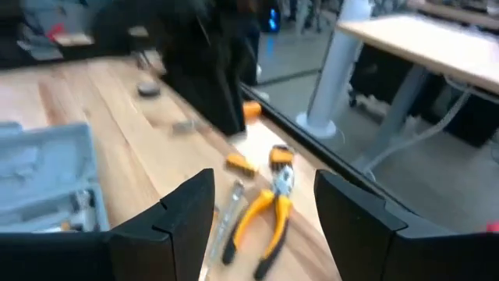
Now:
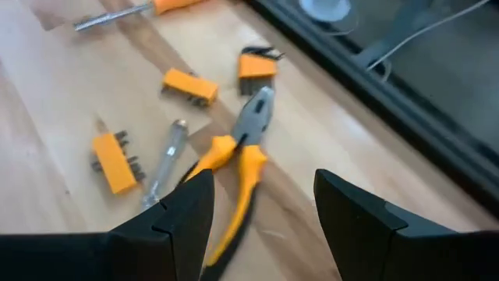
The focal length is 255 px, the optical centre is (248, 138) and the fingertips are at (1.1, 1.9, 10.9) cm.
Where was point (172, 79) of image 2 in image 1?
[231, 158]
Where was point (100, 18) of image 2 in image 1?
[187, 123]
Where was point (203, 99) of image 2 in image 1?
[250, 171]
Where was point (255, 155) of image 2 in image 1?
[286, 201]
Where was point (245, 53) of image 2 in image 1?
[274, 148]
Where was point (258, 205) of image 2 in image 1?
[289, 233]
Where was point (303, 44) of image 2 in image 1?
[309, 145]
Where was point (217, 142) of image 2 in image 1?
[263, 191]
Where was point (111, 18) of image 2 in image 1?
[193, 124]
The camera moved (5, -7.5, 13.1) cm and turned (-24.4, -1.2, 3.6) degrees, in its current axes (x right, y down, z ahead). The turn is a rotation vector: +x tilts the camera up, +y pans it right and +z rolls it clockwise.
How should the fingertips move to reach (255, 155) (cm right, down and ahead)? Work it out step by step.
Same point in image 1: (286, 201)
Lens distortion: small
With the camera's turn undone = (286, 201) rotated by (24.4, 1.2, -3.6) degrees = (292, 88)
Shift in y = 88 - 155 = -67 px
Pixels from centre = 88 - 138 = -50 px
Depth = (focal length · move down - pixels from centre · move ahead) / shift = (255 · (-7.5) - (-50) · 13.1) / (-67) = (-1912.5 - (-655)) / (-67) = -1257.5 / (-67) = 18.8 cm
Right of the camera = (x - centre x) · depth / focal length = (255 - 248) · 18.8 / 255 = 0.5 cm
Down from the camera = (y - centre y) · depth / focal length = (155 - 138) · 18.8 / 255 = 1.3 cm
From the fingertips = (right, down, depth) - fingertips = (0.5, 1.3, 18.8) - (1.1, 1.9, 10.9) = (-0.6, -0.6, 7.9) cm
Between the fingers? no
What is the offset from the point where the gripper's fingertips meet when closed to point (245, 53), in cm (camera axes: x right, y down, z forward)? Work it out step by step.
Same point in image 1: (274, 148)
Lens distortion: small
With the camera's turn undone = (274, 148) rotated by (24.4, 1.2, -3.6) degrees = (279, 32)
Shift in x = 279 - 245 = 34 px
Pixels from centre = 279 - 248 = 31 px
Depth = (focal length · move right - pixels from centre · move ahead) / shift = (255 · 5 - 31 · 13.1) / 34 = (1275 - 406.1) / 34 = 868.9 / 34 = 25.6 cm
Right of the camera = (x - centre x) · depth / focal length = (245 - 248) · 25.6 / 255 = -0.3 cm
Down from the camera = (y - centre y) · depth / focal length = (53 - 138) · 25.6 / 255 = -8.5 cm
From the fingertips = (right, down, depth) - fingertips = (-0.3, -8.5, 25.6) - (1.1, 1.9, 10.9) = (-1.4, -10.4, 14.7) cm
Between the fingers? no
